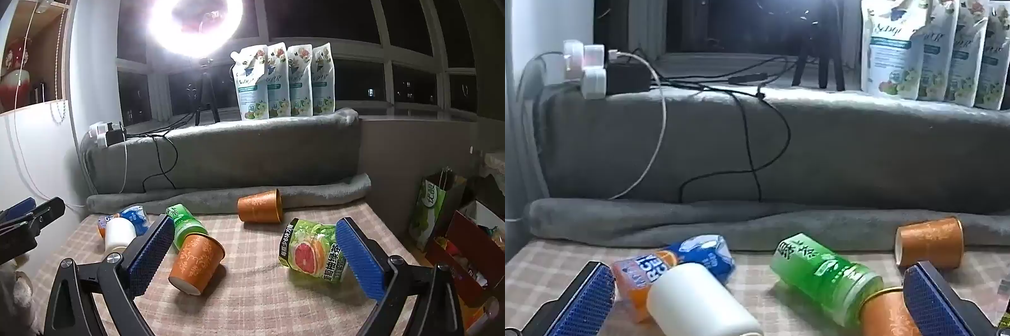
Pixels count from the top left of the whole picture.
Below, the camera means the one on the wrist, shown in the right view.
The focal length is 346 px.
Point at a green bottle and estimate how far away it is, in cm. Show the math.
Location: (824, 279)
Endpoints: (808, 300), (840, 255)
Size in pixels = √((840 − 808)² + (300 − 255)²) = 55 px
Real size ≈ 5.5 cm
Depth = focal length × real size ÷ size in pixels = 346 × 5.5 ÷ 55 = 34.6 cm
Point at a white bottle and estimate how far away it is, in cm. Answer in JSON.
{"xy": [705, 321], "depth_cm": 24.7}
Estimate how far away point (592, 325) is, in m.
0.086
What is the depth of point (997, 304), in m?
0.325
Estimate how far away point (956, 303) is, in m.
0.077
